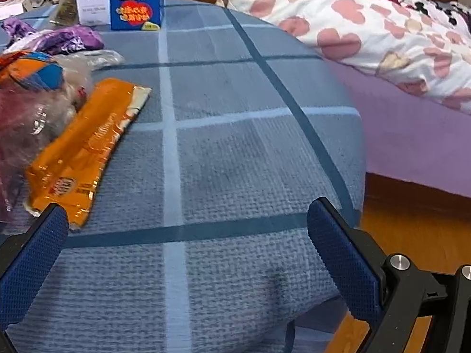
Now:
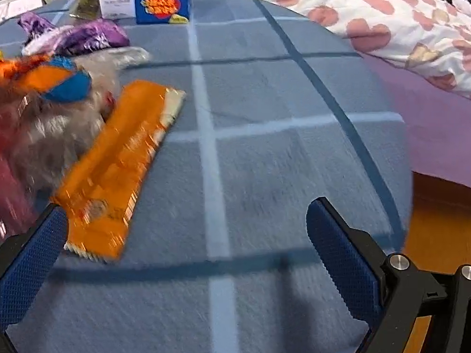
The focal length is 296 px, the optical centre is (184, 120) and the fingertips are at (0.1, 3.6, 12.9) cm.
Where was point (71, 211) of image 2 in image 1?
[44, 188]
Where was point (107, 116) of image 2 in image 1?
[79, 107]
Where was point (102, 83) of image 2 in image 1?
[76, 79]
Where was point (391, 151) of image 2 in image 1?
[343, 141]
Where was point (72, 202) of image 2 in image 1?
[44, 179]
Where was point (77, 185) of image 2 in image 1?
[49, 162]
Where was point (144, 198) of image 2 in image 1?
[109, 176]
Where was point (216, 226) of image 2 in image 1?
[172, 200]
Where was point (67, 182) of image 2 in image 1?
[39, 161]
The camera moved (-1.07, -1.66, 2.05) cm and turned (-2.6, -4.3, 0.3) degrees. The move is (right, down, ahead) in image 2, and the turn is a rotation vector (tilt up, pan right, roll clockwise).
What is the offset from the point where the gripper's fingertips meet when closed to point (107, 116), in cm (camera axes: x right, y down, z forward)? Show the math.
In image 1: (79, 107)
Lens distortion: small
Corrected for the turn = (79, 107) rotated by (2.6, 4.3, -0.3) degrees = (103, 94)
Parallax in y = 94 - 116 = -22 px
Pixels from centre = 94 - 120 = -26 px
Depth = (focal length * move down - pixels from centre * move ahead) / parallax = (296 * (-1.66) - (-26) * 2.05) / (-22) = (-491.36 - (-53.3)) / (-22) = -438.06 / (-22) = 19.9 cm
Right of the camera = (x - centre x) * depth / focal length = (107 - 184) * 19.9 / 296 = -5.2 cm
Down from the camera = (y - centre y) * depth / focal length = (116 - 120) * 19.9 / 296 = -0.3 cm
Offset = (right, down, depth) - fingertips = (-5.2, -0.3, 19.9) - (0.1, 3.6, 12.9) = (-5.3, -3.9, 7.0) cm
Would closing now pinch that exact spot? no
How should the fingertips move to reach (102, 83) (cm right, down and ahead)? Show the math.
In image 1: (76, 79)
Lens distortion: too large to triangulate
Depth ≈ 21.3 cm
Right of the camera ≈ -6.1 cm
Down from the camera ≈ -2.7 cm
Offset = (right, down, depth) - fingertips = (-6.1, -2.7, 21.3) - (0.1, 3.6, 12.9) = (-6.2, -6.3, 8.4) cm
Would closing now pinch that exact spot? no
